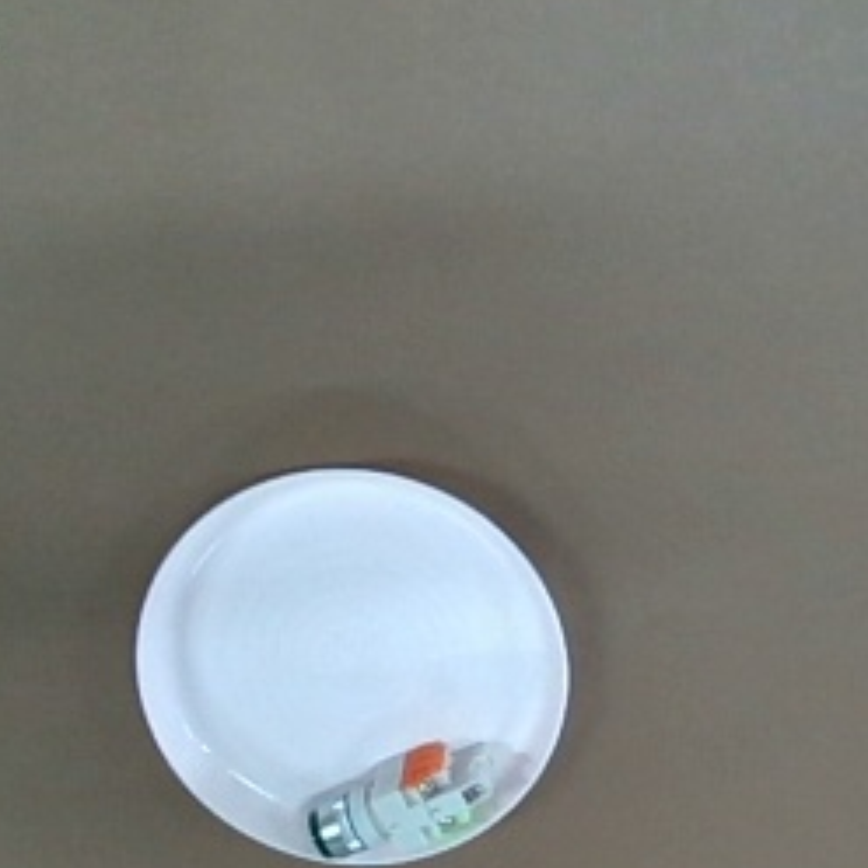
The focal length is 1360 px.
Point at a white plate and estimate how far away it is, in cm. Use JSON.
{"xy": [309, 645], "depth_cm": 58.6}
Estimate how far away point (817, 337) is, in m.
0.55
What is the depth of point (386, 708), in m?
0.60
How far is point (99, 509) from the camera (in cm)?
56.8
